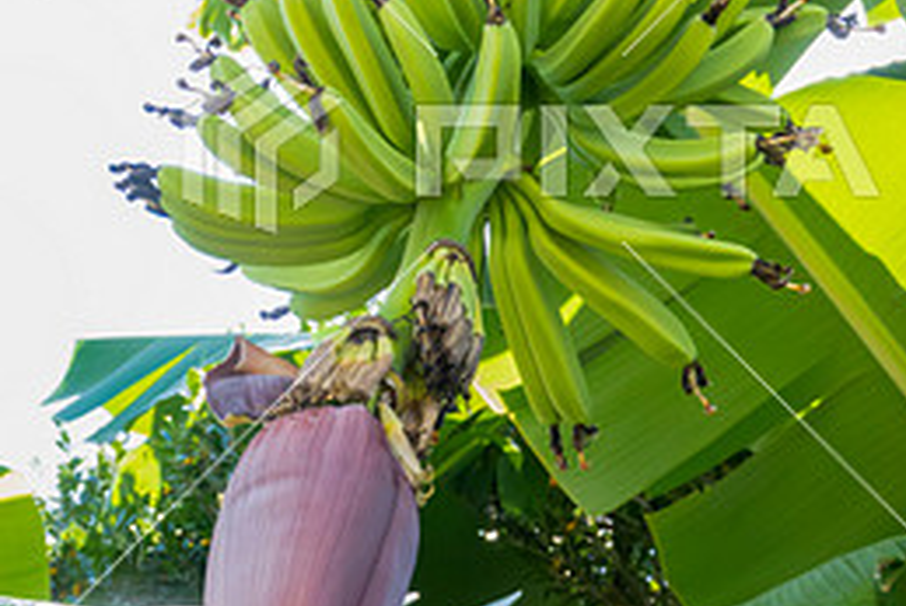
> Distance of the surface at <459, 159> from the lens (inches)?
62
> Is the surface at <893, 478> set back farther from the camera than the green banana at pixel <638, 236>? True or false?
true
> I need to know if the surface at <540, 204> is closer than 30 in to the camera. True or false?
false
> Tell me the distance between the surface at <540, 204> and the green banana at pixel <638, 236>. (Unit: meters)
0.08
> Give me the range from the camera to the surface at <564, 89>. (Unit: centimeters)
170
